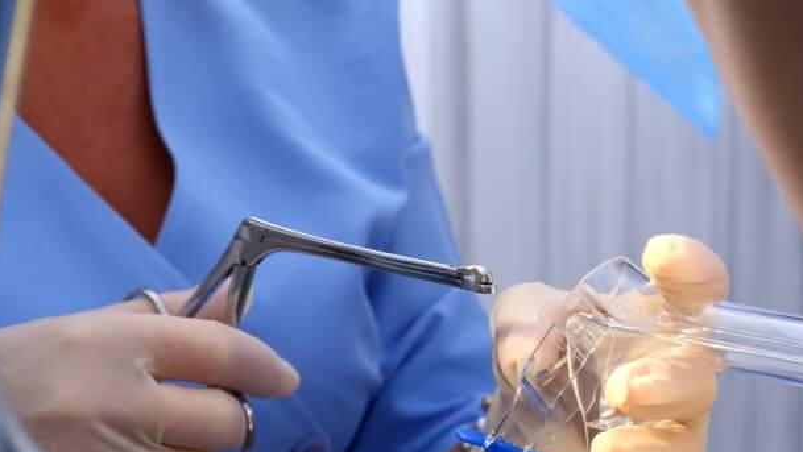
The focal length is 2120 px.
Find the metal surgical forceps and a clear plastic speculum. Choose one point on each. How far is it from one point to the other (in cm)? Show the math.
Metal surgical forceps: pixel (292, 240), depth ~ 97.5 cm
Clear plastic speculum: pixel (582, 409), depth ~ 101.7 cm
Offset across the image ~ 15.4 cm
Depth offset = 101.7 - 97.5 = 4.2 cm
Total distance = sqrt(offset across the image**2 + depth offset**2) = sqrt(15.4**2 + 4.2**2) = 16.0 cm
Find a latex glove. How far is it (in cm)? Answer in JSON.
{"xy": [636, 395], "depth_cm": 95.5}
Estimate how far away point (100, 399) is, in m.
1.05
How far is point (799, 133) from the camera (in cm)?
68.4
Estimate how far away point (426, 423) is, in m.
1.34
